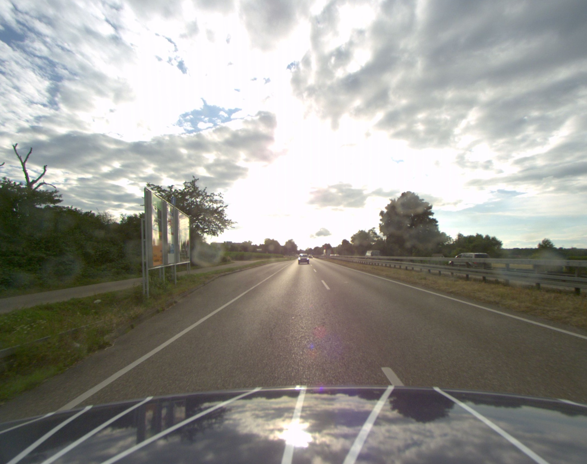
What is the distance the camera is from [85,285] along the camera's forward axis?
13838 mm

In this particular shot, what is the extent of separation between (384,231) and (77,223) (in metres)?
45.7

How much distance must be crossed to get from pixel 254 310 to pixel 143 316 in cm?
292

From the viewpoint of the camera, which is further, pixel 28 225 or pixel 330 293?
pixel 28 225

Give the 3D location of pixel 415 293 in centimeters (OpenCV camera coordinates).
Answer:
(485, 243, 980)

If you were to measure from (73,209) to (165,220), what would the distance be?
37.7 feet

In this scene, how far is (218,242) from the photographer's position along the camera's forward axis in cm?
4347

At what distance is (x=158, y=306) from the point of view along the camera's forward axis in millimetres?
8138

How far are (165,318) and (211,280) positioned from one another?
911cm

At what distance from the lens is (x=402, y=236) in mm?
45956

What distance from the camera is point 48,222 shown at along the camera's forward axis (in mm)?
15586

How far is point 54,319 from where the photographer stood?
747cm

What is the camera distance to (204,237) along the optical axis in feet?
134

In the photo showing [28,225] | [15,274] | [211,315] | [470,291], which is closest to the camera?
[211,315]

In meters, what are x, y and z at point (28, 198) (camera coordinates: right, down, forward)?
(-14.71, -1.76, 15.28)

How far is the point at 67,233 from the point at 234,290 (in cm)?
1186

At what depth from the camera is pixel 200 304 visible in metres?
8.80

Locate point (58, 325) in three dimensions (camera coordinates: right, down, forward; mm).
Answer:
(-6361, 2547, 7063)

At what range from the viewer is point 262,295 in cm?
1043

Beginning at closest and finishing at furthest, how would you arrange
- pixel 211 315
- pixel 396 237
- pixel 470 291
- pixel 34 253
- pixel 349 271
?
pixel 211 315
pixel 470 291
pixel 34 253
pixel 349 271
pixel 396 237

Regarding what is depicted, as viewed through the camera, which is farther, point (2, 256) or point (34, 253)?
point (34, 253)

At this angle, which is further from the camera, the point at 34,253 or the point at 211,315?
the point at 34,253

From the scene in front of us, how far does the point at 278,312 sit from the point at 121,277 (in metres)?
14.4
